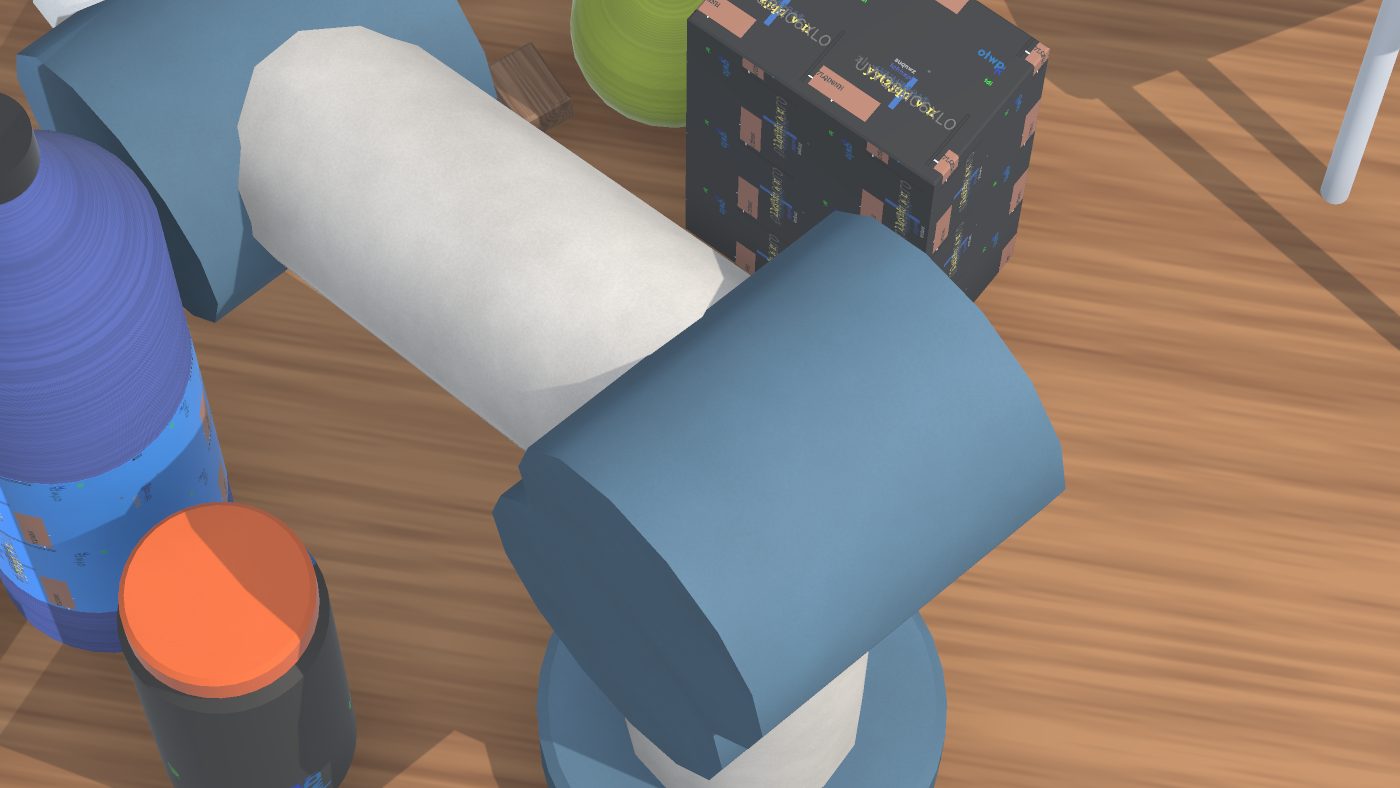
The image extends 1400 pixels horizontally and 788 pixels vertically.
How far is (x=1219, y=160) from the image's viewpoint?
4.888 feet

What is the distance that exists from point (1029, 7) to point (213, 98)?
391mm

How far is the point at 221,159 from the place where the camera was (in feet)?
4.11

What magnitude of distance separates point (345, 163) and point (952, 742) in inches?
12.88

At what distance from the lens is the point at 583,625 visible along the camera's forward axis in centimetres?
121.2

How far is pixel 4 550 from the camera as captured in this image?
1340 mm

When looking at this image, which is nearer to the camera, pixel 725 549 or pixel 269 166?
pixel 725 549

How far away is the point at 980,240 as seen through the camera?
141.2 centimetres

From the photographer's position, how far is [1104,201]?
1.48 m

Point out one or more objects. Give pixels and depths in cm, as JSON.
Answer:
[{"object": "block", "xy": [531, 88], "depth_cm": 148.1}]

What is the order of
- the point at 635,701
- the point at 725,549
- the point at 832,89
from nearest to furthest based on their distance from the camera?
the point at 725,549, the point at 635,701, the point at 832,89

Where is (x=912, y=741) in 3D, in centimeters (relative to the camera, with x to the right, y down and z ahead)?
(7.3, 12.0, 135.7)

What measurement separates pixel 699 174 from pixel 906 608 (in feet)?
1.10

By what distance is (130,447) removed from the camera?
49.63 inches

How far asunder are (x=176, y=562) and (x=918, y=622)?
0.890ft

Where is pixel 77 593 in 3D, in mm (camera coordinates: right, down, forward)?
(-214, 69, 1353)

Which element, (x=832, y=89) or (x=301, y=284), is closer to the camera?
(x=832, y=89)

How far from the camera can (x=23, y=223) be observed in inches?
45.65
